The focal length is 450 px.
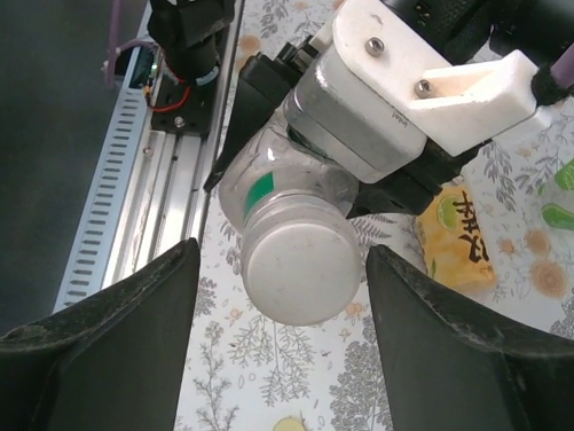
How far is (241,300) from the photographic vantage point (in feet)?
1.515

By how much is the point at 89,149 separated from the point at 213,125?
0.147 meters

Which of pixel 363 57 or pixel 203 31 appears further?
pixel 203 31

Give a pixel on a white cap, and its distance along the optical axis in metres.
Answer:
(299, 259), 0.143 metres

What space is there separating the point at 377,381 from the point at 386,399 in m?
0.018

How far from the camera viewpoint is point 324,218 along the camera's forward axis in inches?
5.76

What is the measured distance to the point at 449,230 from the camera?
44.2cm

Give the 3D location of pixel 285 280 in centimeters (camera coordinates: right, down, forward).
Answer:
(0.0, 2.1, 14.5)

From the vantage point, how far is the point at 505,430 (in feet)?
0.201

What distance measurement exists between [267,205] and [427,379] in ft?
0.289

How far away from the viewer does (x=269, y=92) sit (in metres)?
0.187

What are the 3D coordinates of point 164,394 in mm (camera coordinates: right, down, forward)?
(-30, 43, 110)

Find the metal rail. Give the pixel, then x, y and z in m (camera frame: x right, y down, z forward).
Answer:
[165,186], at (-0.138, -0.033, 0.510)

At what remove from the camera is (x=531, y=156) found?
55.6 cm

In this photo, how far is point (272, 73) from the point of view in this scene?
0.183 m

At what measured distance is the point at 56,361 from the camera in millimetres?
59

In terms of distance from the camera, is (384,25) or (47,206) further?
(47,206)

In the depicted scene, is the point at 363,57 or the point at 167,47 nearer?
the point at 363,57

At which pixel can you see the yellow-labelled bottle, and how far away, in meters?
(457, 237), 0.438 meters

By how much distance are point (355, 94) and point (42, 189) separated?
1.540 ft
